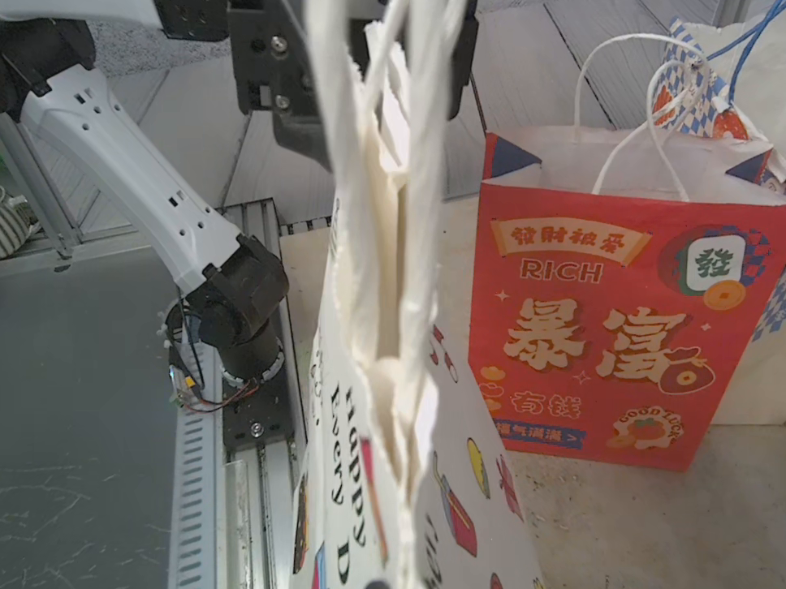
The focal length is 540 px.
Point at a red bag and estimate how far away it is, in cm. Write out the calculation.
Position in the image: (619, 294)
Opposite edges: (474, 284), (762, 310)
Span in the image = √((762 - 474)² + (310 - 284)²) = 289 px
Physical span ≈ 20.2 cm
Distance from the camera = focal length · physical span / span in the image = 540 · 20.2 / 289 = 37.7 cm
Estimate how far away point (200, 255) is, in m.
0.479
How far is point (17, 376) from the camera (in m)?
0.606
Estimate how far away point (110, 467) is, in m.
0.525
